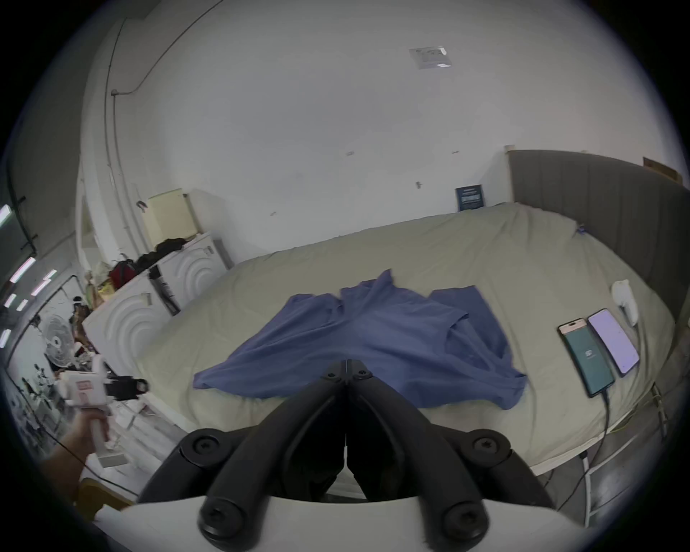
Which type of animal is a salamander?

A salamander is an amphibian.

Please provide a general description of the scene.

The photo shows a bed with a pale greenish sheet standing against a plain white wall. Several items rest on the bed, including a spread-out blue garment and two phone-like devices. A black gripper is visible in the foreground, and a hand holding a white device appears at the left.

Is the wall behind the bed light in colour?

Yes, the wall behind the bed is light in colour.

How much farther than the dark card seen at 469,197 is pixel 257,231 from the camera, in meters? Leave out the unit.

0.42

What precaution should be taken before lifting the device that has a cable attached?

Unplug the cable gently first.

